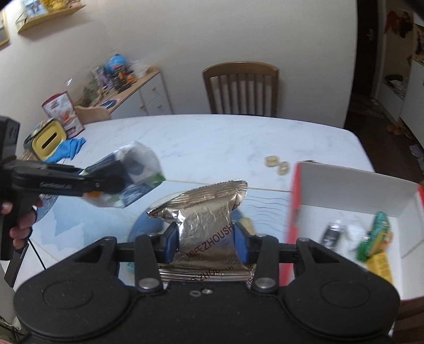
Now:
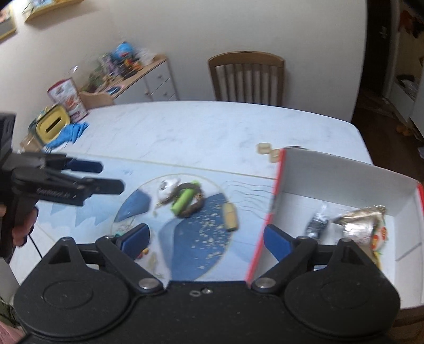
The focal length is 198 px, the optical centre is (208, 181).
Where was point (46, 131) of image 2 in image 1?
[42, 148]
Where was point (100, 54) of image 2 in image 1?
[94, 67]
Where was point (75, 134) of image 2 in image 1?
[72, 150]
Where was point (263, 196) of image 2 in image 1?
[276, 209]
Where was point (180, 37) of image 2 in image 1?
[173, 49]
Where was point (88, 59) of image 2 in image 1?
[81, 71]
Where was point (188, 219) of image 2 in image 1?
hidden
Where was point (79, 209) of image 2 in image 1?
[87, 230]
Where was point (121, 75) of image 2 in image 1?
[115, 88]
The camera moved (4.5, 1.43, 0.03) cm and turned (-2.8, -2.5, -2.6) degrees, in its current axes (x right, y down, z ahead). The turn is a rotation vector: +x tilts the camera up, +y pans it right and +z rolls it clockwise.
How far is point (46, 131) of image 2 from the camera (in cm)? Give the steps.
In image 1: (42, 148)
Lens distortion: too large to triangulate
Depth ≈ 64.6 cm
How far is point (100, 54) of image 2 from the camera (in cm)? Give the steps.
In image 1: (94, 67)
Lens distortion: too large to triangulate
Depth ≈ 96.0 cm
